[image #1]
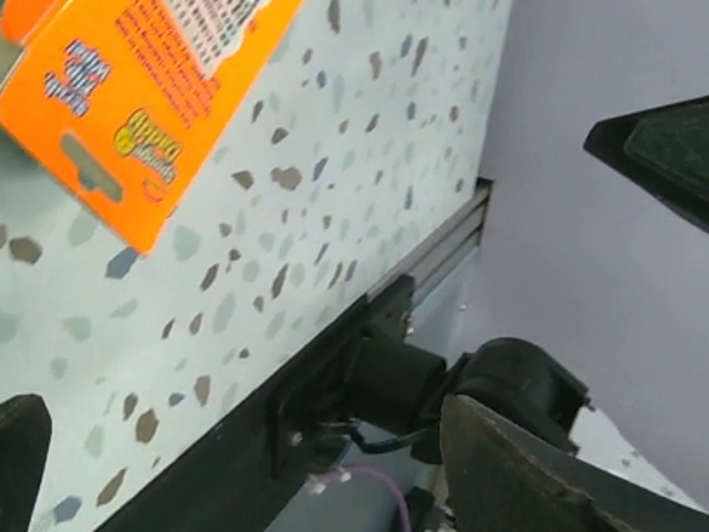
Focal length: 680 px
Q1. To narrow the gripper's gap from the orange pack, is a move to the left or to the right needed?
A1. left

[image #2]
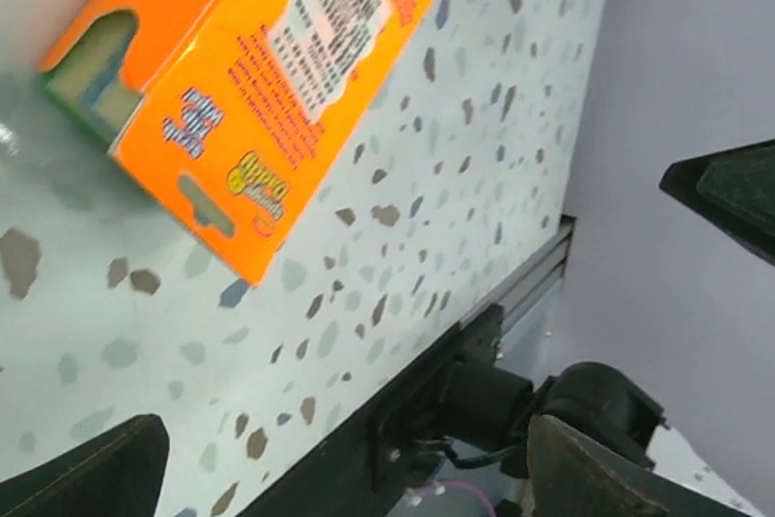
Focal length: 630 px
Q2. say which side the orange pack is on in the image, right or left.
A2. left

